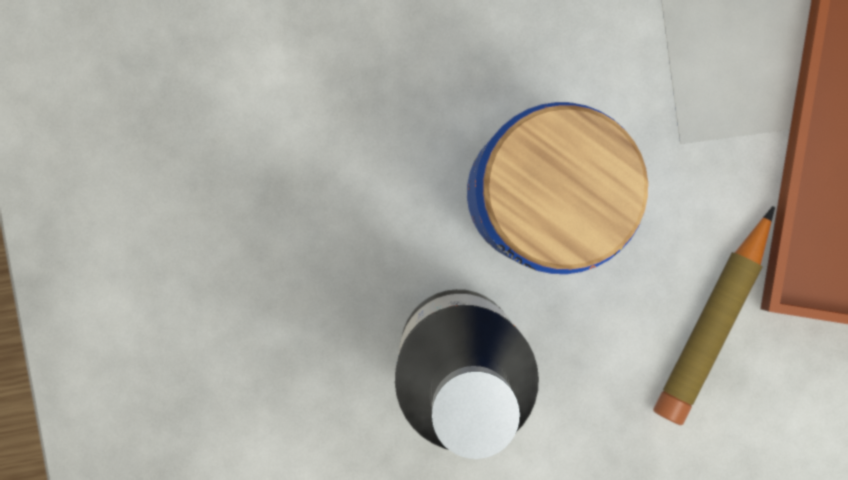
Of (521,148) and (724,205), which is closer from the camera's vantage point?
(521,148)

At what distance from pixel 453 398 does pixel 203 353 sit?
0.263m

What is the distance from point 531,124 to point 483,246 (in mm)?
151

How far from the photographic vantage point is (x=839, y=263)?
66.9 centimetres

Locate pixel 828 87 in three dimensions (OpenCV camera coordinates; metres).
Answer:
(0.209, -0.079, 0.667)

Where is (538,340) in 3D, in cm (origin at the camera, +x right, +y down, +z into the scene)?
(6.0, 5.2, 67.4)

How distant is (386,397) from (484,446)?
23.5 cm

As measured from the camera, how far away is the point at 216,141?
0.672m

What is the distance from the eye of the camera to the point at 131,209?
0.673m

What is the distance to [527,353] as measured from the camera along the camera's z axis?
529 millimetres

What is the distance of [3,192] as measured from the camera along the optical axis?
0.673 meters

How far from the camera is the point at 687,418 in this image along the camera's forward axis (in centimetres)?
67.5

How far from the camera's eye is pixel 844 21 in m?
0.667

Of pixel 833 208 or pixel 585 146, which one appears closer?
pixel 585 146

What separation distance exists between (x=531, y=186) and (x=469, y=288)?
0.151 meters

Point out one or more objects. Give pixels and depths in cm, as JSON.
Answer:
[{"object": "bottle", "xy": [465, 374], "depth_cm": 44.3}, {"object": "marker", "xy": [713, 325], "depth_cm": 65.7}]

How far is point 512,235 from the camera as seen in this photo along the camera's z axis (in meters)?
0.532

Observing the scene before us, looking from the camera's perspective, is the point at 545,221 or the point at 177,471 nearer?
the point at 545,221
